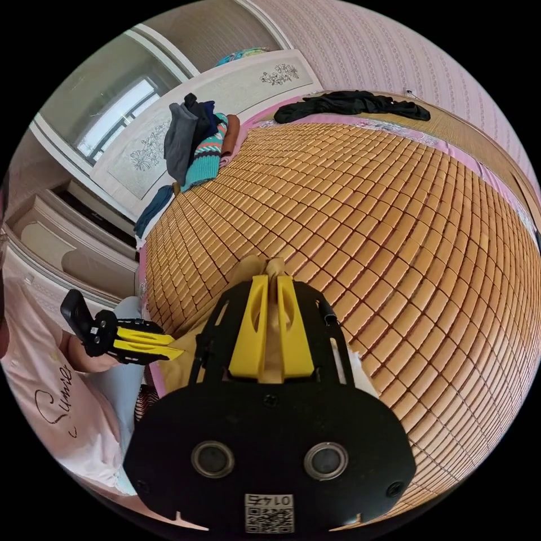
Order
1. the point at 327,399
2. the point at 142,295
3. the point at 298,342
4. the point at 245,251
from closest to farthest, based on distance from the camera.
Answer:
1. the point at 327,399
2. the point at 298,342
3. the point at 245,251
4. the point at 142,295

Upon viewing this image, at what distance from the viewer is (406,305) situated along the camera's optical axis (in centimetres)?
14.4

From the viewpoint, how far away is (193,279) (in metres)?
0.306

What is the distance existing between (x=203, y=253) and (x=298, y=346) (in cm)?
31.3

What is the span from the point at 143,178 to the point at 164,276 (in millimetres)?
815

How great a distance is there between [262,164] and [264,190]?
14.4 centimetres

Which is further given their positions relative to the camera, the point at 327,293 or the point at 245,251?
the point at 245,251

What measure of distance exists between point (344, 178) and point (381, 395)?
1.130 feet

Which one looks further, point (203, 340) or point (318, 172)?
point (318, 172)

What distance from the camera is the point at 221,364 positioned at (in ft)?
0.196

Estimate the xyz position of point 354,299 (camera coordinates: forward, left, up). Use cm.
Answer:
(17.6, -10.1, -2.8)

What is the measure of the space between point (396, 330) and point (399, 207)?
187 mm

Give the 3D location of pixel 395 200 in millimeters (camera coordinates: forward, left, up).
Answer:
(193, -202, 123)

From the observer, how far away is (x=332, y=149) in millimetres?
311

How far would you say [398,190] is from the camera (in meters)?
0.195

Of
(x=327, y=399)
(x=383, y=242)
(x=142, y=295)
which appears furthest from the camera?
(x=142, y=295)

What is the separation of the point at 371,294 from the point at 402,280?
0.149 feet

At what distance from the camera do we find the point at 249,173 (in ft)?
1.285

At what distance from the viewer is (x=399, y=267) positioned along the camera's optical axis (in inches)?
6.40

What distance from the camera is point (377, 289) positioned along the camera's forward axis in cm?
16.7

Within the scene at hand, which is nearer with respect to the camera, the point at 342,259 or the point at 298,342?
the point at 298,342

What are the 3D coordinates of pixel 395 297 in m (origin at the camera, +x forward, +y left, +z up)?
(0.154, -0.148, -0.024)

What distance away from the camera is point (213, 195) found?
1.416ft
